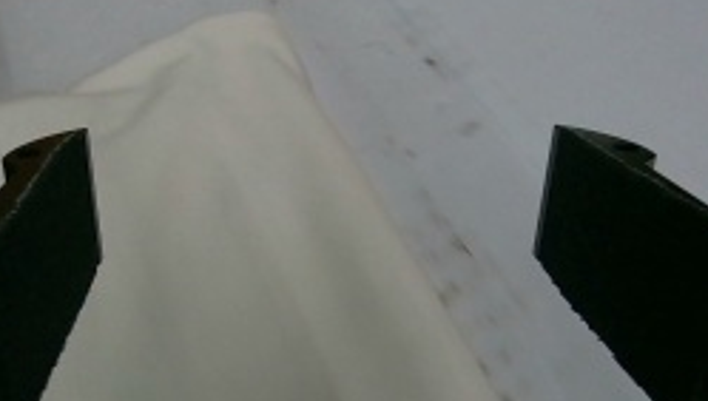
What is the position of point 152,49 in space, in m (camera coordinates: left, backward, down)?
(0.078, -0.229, -0.058)

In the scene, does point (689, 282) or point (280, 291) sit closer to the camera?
point (689, 282)

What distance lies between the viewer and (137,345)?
0.586 feet

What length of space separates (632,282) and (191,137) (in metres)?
0.158

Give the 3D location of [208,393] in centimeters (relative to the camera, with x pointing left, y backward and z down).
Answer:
(4.1, -17.4, 5.5)

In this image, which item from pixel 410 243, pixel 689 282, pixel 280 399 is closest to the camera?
pixel 689 282

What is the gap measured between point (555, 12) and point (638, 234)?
181 mm

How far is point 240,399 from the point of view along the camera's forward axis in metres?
0.174

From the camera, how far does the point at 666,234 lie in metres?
0.085

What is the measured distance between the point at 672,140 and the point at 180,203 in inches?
6.53

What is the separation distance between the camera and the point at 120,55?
230 mm

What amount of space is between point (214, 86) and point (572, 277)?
0.515 feet

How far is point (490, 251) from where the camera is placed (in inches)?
7.87

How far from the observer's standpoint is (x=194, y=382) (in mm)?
175

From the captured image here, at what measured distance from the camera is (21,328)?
0.240 ft

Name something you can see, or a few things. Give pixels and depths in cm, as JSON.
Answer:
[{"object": "cloth", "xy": [226, 254], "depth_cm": 19.4}]

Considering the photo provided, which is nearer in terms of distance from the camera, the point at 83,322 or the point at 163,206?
the point at 83,322

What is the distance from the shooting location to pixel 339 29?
0.792 feet
